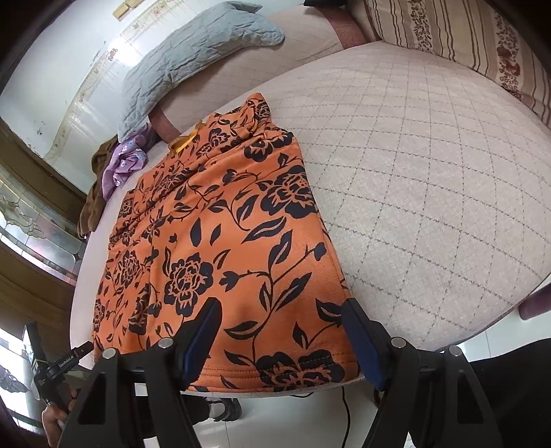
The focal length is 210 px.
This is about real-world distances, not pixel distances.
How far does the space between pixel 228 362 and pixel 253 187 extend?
0.550ft

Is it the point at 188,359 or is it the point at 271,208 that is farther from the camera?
the point at 271,208

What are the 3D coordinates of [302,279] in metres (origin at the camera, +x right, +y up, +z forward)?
(0.017, -0.027, 0.156)

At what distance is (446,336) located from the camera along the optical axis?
9.5 cm

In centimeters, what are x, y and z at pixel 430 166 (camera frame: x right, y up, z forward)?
(14.0, 7.0, 15.0)

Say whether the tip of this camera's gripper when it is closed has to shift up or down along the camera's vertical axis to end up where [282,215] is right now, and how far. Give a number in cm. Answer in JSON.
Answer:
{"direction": "up", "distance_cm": 5.9}

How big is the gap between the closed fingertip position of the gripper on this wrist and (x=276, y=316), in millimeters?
31

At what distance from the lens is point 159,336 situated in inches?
7.87

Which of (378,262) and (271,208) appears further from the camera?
(271,208)

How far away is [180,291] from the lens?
209 millimetres

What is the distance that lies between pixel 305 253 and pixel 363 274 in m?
0.046

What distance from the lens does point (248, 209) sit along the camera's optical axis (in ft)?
0.665

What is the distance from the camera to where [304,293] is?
0.496 feet

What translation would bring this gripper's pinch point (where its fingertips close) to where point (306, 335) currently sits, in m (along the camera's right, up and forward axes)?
(0.018, -0.027, 0.006)

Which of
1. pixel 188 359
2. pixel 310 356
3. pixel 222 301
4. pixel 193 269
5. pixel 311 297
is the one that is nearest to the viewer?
pixel 188 359

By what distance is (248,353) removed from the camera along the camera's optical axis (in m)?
0.148

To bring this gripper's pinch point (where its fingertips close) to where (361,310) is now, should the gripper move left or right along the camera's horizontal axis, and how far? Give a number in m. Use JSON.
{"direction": "right", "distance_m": 0.039}

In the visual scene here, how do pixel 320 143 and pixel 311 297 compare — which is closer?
pixel 311 297

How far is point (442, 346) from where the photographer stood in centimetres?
9.3

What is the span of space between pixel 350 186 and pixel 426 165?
0.080 metres

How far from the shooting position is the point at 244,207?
0.206m

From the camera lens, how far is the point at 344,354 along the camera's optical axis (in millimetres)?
116

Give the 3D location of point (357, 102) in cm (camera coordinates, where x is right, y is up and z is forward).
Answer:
(11.7, 20.7, 24.8)

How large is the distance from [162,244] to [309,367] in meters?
0.231

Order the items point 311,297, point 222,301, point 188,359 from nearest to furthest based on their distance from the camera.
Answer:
point 188,359
point 311,297
point 222,301

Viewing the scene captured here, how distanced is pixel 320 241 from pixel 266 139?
18.4 centimetres

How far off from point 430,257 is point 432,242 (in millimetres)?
12
